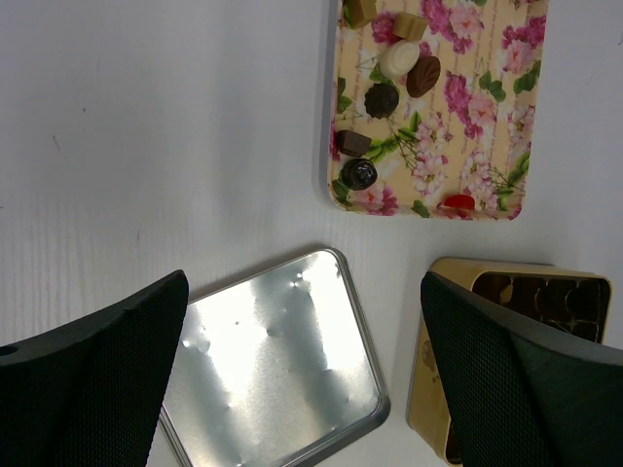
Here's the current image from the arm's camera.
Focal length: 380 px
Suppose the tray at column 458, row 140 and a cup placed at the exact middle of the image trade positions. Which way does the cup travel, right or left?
right
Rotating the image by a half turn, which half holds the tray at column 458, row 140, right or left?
left
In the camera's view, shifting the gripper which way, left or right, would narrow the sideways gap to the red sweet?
right
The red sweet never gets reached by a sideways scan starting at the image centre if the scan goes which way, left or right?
left
